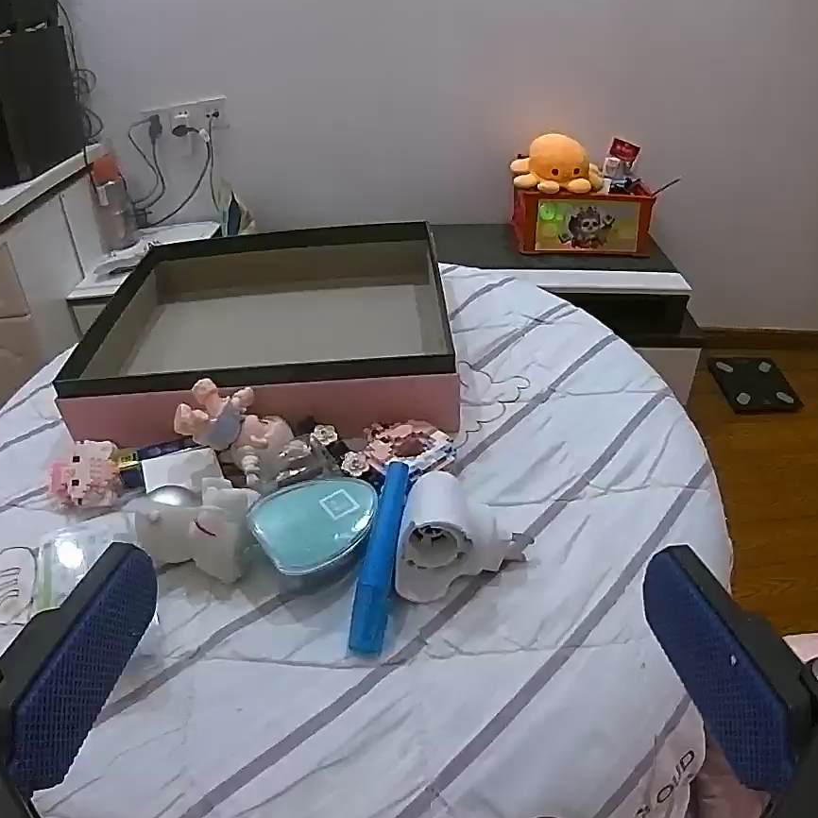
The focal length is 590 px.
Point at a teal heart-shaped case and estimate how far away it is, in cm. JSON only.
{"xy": [315, 523], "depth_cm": 29.2}
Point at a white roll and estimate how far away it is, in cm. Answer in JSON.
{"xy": [442, 537], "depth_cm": 28.9}
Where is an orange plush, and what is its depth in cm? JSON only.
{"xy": [555, 160], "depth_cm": 120.3}
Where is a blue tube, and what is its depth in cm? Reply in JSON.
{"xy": [381, 561], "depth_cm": 27.5}
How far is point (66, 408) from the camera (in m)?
0.366
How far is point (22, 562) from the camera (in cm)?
29.6
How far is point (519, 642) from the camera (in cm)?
25.4
